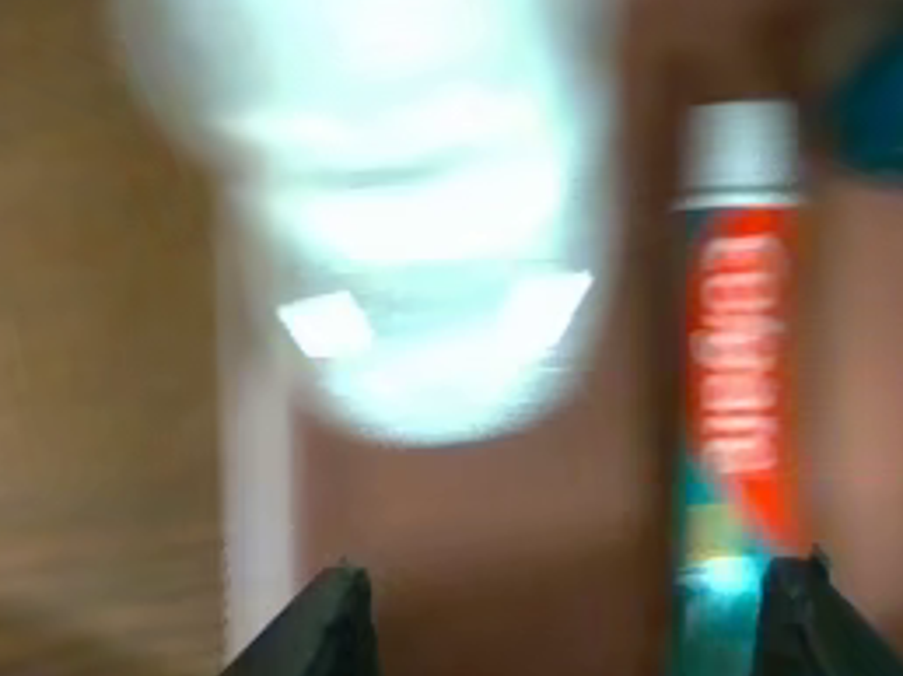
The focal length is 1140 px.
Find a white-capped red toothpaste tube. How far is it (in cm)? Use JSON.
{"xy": [740, 520], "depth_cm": 24.3}
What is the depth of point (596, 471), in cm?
24.8
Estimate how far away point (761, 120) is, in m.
0.26
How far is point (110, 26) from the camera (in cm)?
26.3
